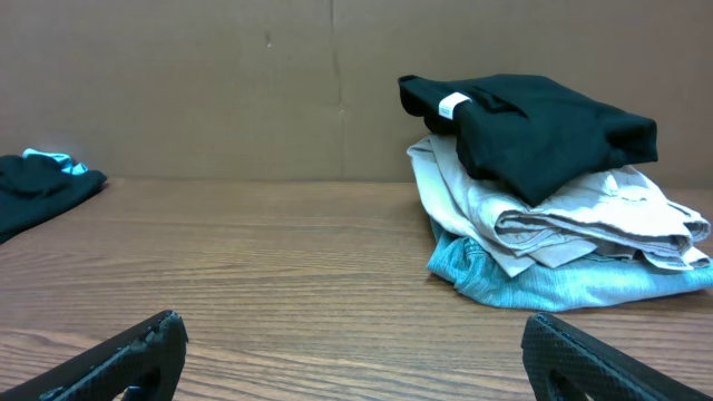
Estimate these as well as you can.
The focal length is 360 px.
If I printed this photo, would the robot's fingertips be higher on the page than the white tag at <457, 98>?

no

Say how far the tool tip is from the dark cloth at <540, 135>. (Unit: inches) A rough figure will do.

13

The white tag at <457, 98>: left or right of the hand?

right

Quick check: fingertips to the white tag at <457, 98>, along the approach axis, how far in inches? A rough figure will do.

12

